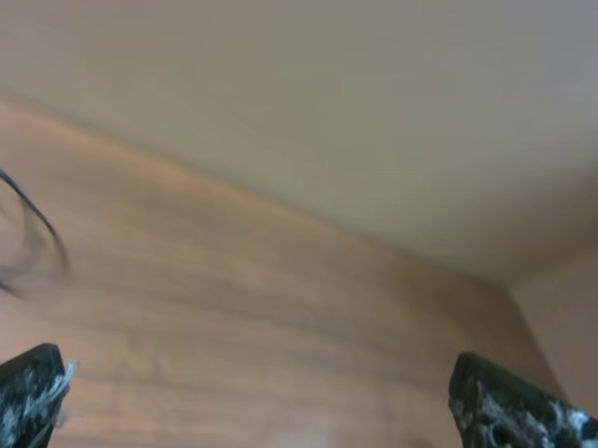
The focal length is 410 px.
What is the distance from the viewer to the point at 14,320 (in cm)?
35.9

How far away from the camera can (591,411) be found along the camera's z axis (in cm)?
87.5

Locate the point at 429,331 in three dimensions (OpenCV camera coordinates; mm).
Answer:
(234, 195, 752)

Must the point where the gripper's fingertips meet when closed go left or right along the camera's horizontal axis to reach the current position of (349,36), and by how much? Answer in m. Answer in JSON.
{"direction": "right", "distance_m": 0.071}

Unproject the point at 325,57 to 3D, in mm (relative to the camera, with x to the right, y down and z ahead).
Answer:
(33, -214, 523)

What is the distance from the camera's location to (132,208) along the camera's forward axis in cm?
52.0

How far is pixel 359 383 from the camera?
57.6 centimetres

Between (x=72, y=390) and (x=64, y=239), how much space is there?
0.170m

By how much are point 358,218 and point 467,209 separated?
0.209 metres

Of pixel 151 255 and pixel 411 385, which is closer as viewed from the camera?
pixel 151 255

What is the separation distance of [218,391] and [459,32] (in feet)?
1.711

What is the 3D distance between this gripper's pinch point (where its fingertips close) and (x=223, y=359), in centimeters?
40.5

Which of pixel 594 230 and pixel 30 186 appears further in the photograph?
pixel 594 230

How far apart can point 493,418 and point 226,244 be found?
1.705ft

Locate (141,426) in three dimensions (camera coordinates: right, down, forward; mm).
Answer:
(-152, 195, 374)

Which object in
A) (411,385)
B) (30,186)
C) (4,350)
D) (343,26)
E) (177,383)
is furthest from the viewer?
(411,385)

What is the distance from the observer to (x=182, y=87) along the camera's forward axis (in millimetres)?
528

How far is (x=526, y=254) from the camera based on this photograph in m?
0.934

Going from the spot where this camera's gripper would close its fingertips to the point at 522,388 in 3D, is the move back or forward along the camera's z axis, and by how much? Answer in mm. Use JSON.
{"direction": "back", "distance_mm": 18}

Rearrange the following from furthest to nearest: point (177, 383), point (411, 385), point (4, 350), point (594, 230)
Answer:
point (594, 230), point (411, 385), point (177, 383), point (4, 350)

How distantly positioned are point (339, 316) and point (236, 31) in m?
0.429

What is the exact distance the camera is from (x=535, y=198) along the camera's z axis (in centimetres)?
79.0

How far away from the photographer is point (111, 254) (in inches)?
18.18

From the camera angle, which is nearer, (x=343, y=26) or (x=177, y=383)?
(x=177, y=383)

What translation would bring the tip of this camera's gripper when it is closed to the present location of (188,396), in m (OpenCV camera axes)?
(-0.108, 0.150, 0.324)

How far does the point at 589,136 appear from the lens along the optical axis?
686mm

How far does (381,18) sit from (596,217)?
65.6 centimetres
